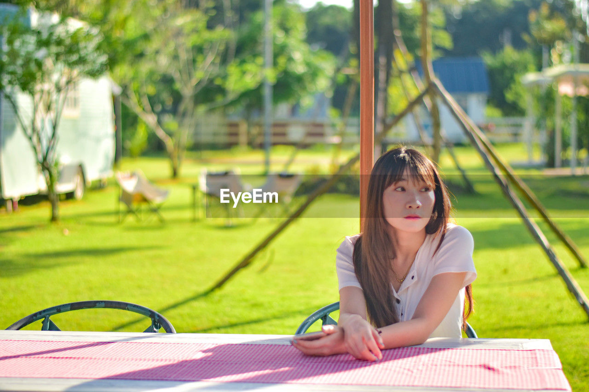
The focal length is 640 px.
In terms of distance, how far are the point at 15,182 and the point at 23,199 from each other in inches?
66.8

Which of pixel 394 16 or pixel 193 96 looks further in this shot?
pixel 193 96

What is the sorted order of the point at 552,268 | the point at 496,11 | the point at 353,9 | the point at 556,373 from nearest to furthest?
1. the point at 556,373
2. the point at 552,268
3. the point at 353,9
4. the point at 496,11

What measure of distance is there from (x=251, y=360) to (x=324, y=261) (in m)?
5.59

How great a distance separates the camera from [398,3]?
101 ft

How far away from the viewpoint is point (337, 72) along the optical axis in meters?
12.2

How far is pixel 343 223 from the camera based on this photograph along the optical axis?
1024cm

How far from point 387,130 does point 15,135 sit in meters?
7.52

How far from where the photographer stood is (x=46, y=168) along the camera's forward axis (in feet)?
32.2

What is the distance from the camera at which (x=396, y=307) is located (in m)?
2.20

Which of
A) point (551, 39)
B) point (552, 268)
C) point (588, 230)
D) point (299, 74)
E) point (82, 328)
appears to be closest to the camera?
point (82, 328)

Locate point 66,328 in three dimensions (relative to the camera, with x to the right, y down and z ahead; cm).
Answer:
(-171, 100, 480)

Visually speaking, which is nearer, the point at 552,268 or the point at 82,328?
the point at 82,328

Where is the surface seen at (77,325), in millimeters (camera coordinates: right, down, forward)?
(-1678, 1002, 4945)

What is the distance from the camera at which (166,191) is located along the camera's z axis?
10.9 meters

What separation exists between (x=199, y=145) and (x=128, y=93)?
12.6 metres

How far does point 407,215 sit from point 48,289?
16.0 ft

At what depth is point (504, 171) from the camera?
563 cm

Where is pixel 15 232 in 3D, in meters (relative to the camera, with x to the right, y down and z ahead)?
(-4.00, 0.53, 9.13)

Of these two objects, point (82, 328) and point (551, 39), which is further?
point (551, 39)

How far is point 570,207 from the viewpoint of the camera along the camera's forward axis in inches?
437

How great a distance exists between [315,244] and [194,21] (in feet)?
37.0

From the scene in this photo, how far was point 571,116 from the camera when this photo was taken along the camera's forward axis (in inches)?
669
